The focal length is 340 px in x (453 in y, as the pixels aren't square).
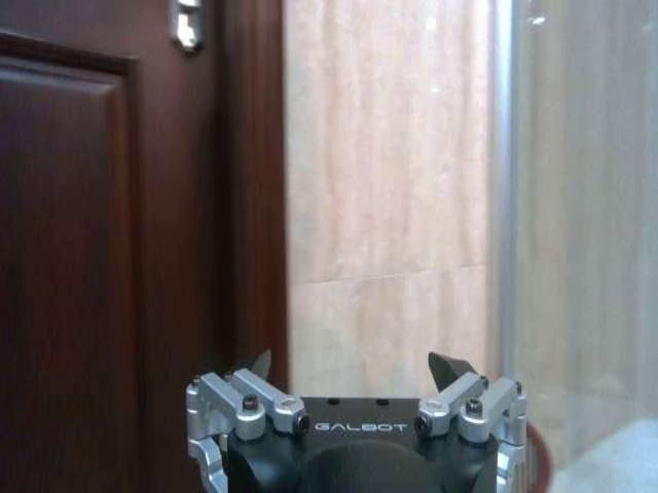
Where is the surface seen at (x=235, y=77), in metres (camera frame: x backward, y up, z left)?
(-0.532, 0.202, 0.158)

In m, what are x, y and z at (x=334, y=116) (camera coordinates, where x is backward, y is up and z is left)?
(-0.554, 0.162, 0.002)

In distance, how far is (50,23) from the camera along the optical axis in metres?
0.457

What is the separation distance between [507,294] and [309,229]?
463 millimetres

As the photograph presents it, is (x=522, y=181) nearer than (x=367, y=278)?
No

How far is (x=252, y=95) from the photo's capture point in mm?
489

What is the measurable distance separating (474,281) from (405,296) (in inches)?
7.31

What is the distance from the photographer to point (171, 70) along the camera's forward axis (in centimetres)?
52.5

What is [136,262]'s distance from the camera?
51.1 cm

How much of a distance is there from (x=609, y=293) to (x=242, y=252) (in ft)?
3.416

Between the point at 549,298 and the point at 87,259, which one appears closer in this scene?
the point at 87,259

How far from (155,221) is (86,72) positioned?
0.180 meters

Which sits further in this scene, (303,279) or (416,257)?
(416,257)

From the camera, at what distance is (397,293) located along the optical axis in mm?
617

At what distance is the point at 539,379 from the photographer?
31.97 inches

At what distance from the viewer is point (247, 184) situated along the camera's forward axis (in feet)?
1.641

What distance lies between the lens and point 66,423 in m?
0.475

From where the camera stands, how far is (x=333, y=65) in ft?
1.809

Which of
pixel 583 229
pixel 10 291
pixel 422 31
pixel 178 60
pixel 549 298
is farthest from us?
pixel 583 229

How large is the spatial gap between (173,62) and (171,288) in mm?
268

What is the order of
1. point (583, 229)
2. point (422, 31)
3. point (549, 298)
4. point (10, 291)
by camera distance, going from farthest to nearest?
point (583, 229), point (549, 298), point (422, 31), point (10, 291)

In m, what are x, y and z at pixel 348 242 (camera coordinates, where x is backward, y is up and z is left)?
(-0.568, 0.006, -0.021)

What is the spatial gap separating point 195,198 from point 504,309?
0.643 meters
